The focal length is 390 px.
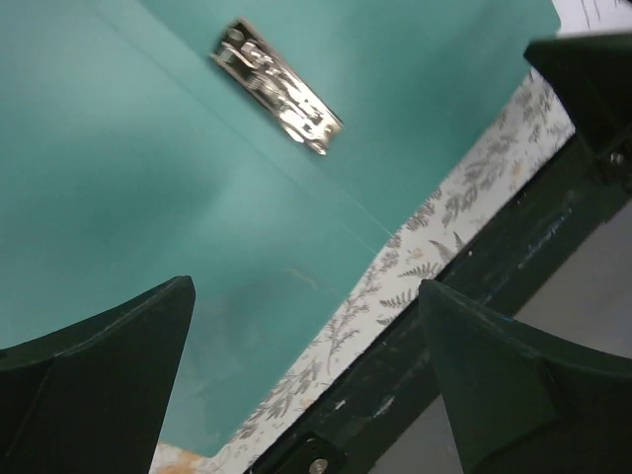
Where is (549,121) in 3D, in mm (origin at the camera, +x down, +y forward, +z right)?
(-113, 364, 230)

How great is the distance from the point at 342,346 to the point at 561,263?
0.922ft

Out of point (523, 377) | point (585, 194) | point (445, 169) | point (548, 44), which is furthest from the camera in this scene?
point (585, 194)

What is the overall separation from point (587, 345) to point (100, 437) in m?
0.62

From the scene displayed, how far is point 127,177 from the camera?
0.806 feet

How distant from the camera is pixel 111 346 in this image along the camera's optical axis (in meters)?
0.09

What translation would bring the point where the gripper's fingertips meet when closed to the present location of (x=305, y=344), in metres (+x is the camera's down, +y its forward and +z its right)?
(0.073, 0.191, -0.001)

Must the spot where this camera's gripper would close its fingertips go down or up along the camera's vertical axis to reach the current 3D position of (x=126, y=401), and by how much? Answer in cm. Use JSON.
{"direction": "down", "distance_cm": 2.3}

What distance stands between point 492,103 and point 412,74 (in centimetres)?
8.8

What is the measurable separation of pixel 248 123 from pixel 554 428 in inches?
9.48

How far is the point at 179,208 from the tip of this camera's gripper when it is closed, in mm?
149

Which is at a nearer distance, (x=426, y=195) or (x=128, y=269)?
(x=128, y=269)

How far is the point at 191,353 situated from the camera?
30.2 centimetres

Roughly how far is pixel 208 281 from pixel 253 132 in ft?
0.37

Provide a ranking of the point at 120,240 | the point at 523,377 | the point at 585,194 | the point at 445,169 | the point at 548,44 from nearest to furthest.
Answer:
the point at 523,377, the point at 548,44, the point at 120,240, the point at 445,169, the point at 585,194

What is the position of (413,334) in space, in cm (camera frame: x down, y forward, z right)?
(9.5, 39.2, 10.6)

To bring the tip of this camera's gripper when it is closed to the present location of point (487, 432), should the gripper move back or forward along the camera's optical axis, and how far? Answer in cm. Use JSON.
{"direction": "back", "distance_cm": 5.6}

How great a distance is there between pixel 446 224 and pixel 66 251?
1.000 feet

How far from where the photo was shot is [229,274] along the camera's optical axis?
29.3cm

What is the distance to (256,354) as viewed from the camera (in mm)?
325

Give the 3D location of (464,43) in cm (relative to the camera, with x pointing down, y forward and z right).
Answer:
(-15.6, 30.5, 12.4)

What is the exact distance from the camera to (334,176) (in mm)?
299

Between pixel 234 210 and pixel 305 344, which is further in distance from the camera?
pixel 305 344

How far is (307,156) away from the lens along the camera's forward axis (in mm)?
286

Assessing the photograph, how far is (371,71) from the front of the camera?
0.28m

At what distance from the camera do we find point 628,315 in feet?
1.75

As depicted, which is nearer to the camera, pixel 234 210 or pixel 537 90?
pixel 234 210
